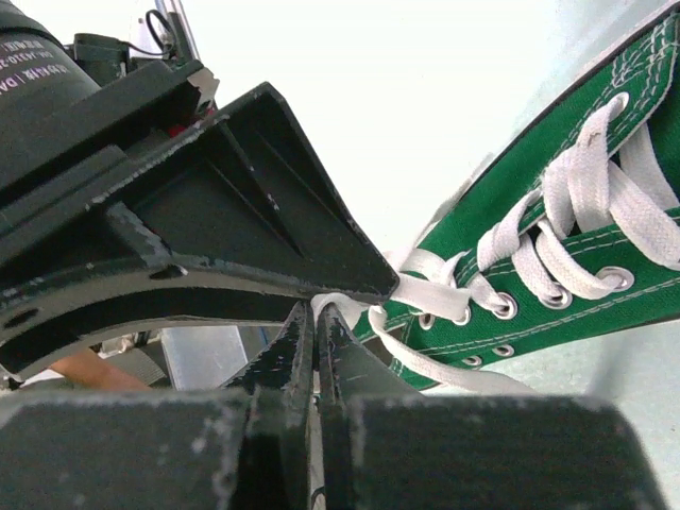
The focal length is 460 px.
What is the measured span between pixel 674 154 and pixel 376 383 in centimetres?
10.7

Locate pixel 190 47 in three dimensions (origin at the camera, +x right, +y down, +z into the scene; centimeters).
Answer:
(-18.4, -25.6, 55.3)

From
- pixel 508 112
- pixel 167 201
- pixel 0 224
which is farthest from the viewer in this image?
pixel 508 112

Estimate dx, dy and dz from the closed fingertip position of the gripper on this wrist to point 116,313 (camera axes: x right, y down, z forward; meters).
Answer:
(-0.068, 0.002, 0.002)

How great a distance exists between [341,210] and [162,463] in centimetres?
12.6

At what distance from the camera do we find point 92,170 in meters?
0.10

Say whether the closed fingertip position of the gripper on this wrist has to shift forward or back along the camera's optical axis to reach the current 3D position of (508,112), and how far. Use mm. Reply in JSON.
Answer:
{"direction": "forward", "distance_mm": 65}

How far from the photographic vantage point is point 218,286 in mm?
129

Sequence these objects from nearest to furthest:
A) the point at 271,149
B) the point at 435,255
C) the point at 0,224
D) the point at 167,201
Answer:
1. the point at 0,224
2. the point at 167,201
3. the point at 271,149
4. the point at 435,255

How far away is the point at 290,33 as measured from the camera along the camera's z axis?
36.2 cm

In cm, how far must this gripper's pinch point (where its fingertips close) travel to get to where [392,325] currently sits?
5.5

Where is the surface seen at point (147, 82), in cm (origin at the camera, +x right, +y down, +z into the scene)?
(-5.5, -4.9, 12.6)

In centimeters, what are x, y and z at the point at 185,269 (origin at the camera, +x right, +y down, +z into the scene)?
(-3.9, 0.4, 11.4)

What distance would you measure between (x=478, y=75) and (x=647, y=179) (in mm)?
116

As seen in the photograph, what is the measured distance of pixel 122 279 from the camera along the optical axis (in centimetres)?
10.6

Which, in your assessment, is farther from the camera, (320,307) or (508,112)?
(508,112)

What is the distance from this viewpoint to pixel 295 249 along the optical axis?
0.463 ft

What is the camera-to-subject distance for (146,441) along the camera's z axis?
0.03 meters

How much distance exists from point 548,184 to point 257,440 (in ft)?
0.43

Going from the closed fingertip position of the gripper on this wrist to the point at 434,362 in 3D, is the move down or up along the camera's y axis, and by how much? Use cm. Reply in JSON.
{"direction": "down", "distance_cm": 2.5}

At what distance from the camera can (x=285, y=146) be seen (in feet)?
0.48

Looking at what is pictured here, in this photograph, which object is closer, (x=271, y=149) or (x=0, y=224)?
(x=0, y=224)

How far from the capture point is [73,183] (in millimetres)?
101

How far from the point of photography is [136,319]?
15.4 centimetres

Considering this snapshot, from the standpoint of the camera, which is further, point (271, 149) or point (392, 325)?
point (392, 325)

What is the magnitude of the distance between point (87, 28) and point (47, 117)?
818 millimetres

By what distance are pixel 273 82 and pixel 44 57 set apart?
286 millimetres
